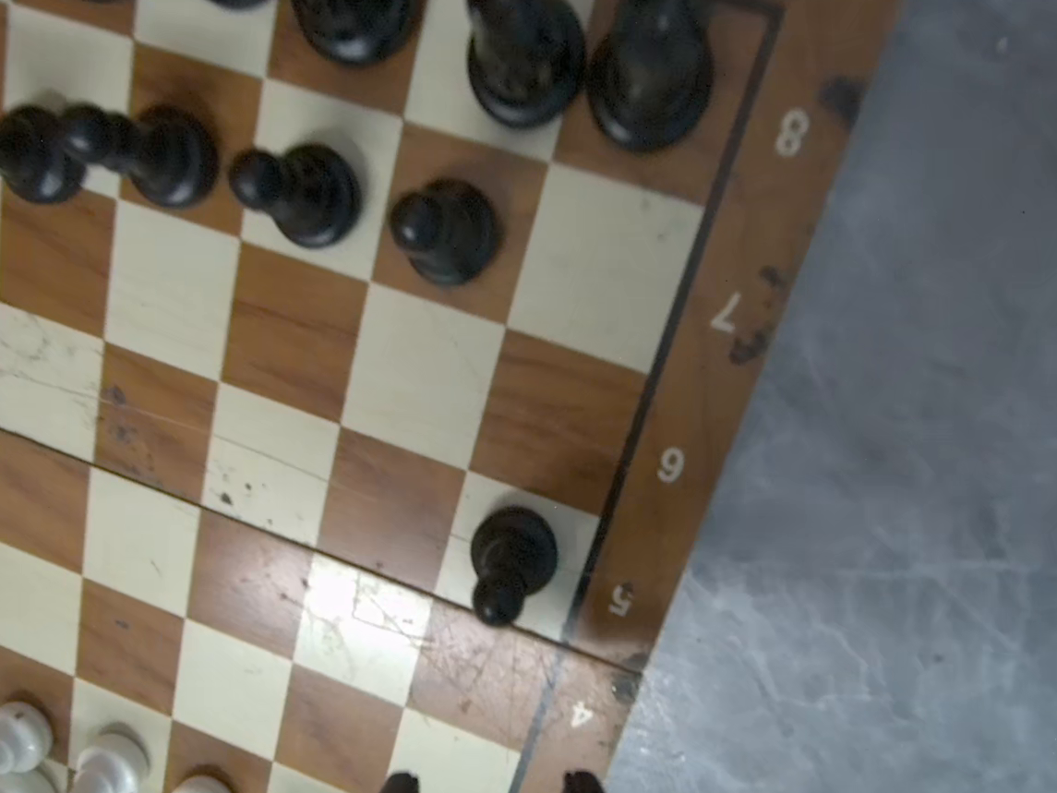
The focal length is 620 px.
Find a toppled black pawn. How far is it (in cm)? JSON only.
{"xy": [303, 187], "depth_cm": 9.8}
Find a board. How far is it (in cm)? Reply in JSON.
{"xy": [150, 446], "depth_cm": 12.7}
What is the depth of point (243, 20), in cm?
10.5
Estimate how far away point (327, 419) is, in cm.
11.8
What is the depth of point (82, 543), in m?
0.135
